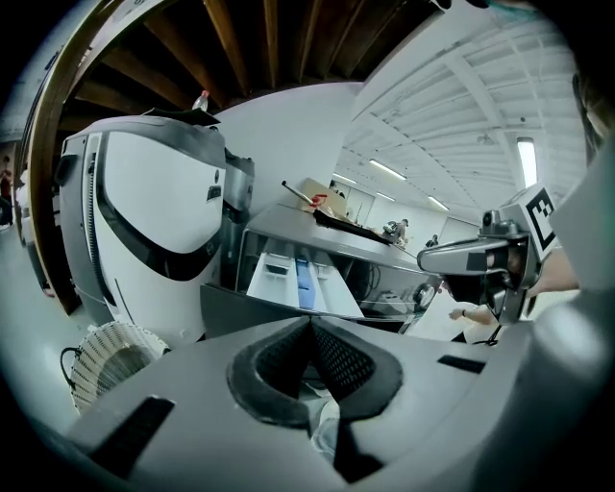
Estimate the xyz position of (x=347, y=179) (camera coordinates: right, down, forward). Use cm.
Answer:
(146.4, -252.4, 507.6)

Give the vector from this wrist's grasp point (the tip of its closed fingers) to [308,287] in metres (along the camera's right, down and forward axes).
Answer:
(-0.007, 0.016, 0.125)

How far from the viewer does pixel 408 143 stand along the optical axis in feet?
6.622

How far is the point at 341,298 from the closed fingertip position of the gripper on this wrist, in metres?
0.121

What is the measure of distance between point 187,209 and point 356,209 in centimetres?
576.6

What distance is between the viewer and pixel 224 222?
3.130ft

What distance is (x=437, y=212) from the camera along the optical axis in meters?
4.285

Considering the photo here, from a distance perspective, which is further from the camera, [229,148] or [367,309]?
[229,148]

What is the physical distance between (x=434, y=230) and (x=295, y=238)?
6.214 meters

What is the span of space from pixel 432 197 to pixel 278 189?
5012mm

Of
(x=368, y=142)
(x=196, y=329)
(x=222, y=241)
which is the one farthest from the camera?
(x=368, y=142)

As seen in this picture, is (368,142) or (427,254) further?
(368,142)

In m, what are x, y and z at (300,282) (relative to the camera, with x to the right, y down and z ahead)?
(-0.014, 0.061, 0.241)

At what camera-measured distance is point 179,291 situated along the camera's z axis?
367 mm

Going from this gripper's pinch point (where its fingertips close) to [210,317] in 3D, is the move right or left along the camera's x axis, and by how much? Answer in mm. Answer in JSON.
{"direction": "left", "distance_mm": 102}

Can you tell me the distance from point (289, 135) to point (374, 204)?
5334mm

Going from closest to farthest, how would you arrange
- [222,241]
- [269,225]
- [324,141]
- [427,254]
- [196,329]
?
[427,254] → [269,225] → [196,329] → [222,241] → [324,141]

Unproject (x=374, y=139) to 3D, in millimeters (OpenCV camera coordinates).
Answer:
(1310, -2121, 2363)

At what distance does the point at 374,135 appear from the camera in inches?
86.97

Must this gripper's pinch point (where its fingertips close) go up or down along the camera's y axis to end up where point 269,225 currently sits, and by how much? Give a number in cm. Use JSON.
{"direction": "up", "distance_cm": 9.6}

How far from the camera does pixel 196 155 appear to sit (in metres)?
0.315

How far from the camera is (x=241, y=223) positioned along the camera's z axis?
3.599ft

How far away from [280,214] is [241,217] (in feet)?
2.586

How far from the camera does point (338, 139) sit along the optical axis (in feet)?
4.656

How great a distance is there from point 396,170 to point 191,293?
4.478 metres

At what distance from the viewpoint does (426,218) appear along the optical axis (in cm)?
456.7
